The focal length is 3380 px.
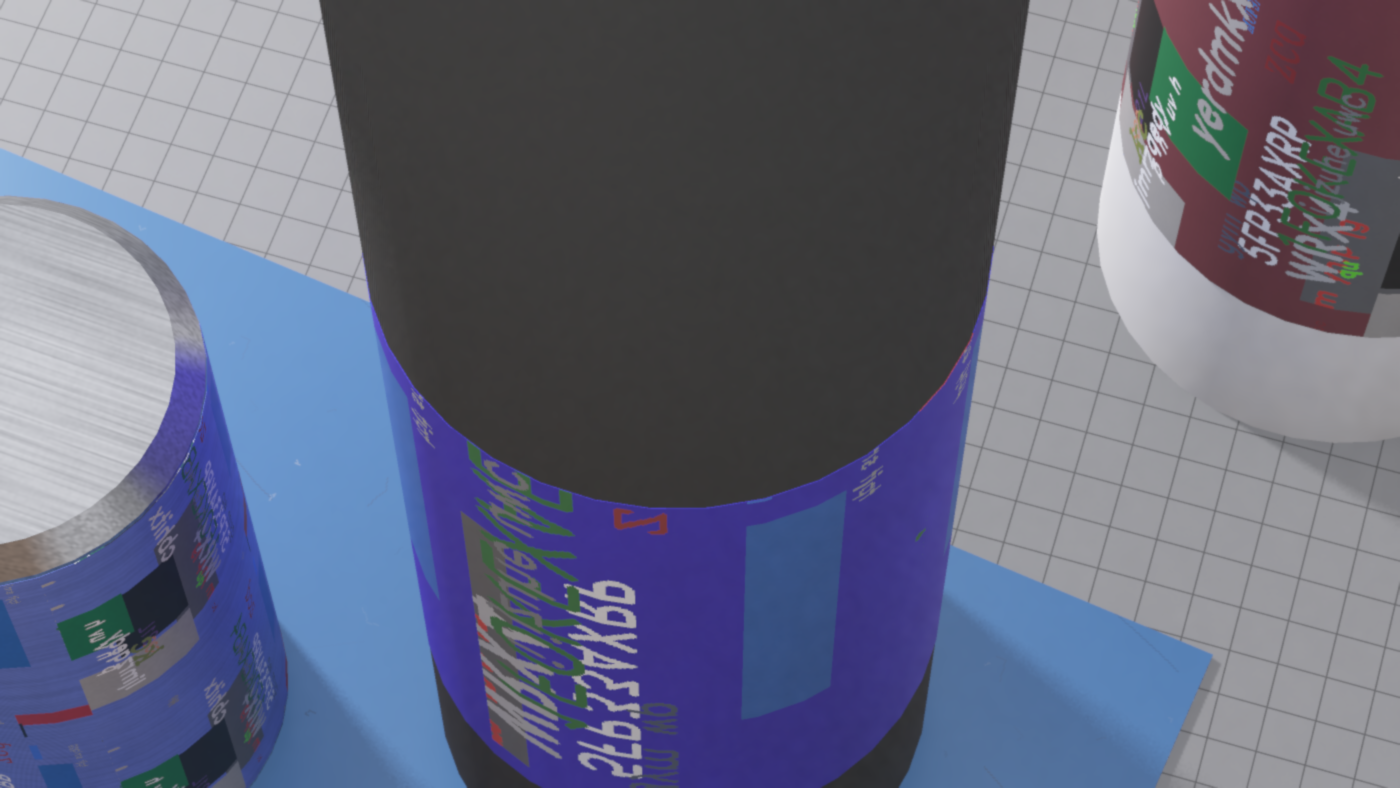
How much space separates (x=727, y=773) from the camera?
535mm

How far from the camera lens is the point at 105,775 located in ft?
1.815

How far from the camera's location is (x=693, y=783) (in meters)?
0.537

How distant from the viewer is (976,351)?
0.477 m

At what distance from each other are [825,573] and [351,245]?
19.9 cm

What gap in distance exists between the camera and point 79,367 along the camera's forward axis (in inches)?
19.65

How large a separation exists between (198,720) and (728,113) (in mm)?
216

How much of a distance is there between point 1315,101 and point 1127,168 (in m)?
0.076

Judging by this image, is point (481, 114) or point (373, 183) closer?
point (481, 114)

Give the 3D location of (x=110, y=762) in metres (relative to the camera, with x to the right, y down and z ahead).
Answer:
(-0.096, 0.060, 0.549)

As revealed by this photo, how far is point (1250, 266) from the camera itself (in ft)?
1.936

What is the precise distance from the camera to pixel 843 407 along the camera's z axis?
0.438m

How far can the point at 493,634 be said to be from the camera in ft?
1.677

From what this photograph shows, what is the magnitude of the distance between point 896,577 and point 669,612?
40 millimetres

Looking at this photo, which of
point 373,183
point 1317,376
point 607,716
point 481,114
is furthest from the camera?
point 1317,376

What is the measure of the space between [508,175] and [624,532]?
0.086 m

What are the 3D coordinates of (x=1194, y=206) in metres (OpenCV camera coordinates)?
(0.086, -0.033, 0.590)

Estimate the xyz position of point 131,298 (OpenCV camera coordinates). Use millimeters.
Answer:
(-85, -14, 505)

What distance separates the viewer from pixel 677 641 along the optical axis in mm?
489

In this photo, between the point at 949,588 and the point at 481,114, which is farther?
the point at 949,588

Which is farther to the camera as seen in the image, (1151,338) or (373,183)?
(1151,338)

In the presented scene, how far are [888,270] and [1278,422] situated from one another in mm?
233

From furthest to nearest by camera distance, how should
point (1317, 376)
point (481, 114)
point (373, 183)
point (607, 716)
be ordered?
point (1317, 376) → point (607, 716) → point (373, 183) → point (481, 114)
